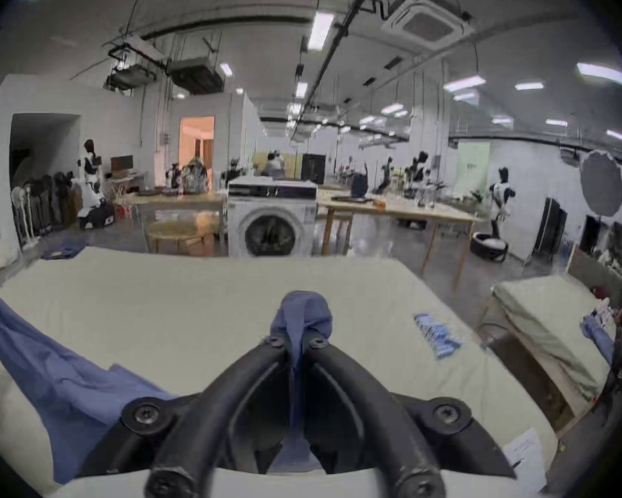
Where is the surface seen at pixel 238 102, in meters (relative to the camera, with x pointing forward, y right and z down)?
(4.847, -2.063, -4.261)

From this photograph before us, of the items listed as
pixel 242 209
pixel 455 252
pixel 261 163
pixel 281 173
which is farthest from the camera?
pixel 261 163

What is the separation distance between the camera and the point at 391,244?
128.59 inches

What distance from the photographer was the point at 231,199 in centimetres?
125.9

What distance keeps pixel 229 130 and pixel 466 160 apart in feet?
20.941

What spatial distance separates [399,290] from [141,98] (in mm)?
7209

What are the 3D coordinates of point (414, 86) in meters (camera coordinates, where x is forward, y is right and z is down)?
(4.873, 3.486, -5.139)

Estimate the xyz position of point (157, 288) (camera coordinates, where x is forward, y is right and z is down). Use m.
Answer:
(0.610, -0.545, 0.148)

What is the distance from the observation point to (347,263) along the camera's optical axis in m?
0.964

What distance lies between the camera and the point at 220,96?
15.199ft

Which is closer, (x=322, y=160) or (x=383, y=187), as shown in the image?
(x=383, y=187)

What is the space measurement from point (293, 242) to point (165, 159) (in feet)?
19.741

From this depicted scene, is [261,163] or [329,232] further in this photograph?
[261,163]

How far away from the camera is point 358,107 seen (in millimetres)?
7376

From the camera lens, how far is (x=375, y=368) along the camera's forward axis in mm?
443

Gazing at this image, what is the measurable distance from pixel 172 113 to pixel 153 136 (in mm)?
1078

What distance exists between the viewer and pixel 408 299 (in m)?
0.721

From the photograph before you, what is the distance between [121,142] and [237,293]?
6.177 metres

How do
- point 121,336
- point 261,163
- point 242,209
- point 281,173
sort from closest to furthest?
point 121,336 < point 242,209 < point 281,173 < point 261,163

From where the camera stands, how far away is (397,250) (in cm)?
297.5

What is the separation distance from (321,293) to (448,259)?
2844 millimetres

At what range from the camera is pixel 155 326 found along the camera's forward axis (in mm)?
452

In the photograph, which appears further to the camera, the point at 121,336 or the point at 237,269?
the point at 237,269
